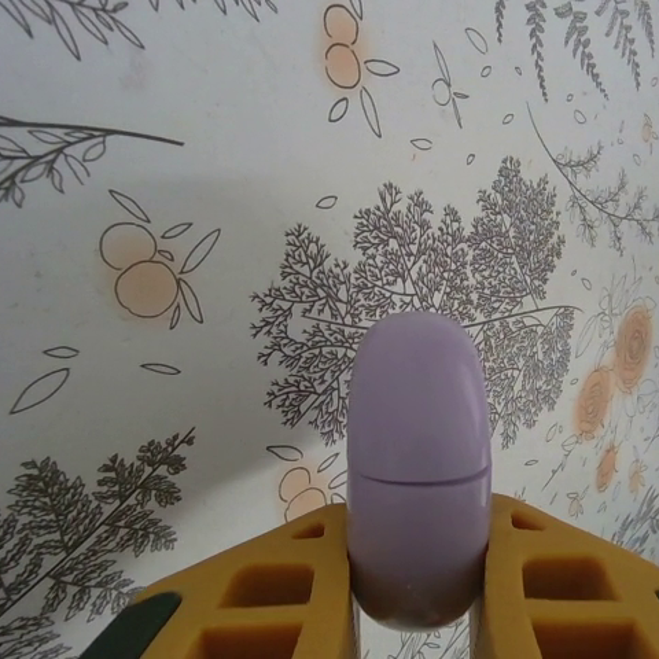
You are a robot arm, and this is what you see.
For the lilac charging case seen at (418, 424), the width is 1.9 cm.
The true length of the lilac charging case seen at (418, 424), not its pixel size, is 4.5 cm.
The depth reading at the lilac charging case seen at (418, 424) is 6.9 cm.
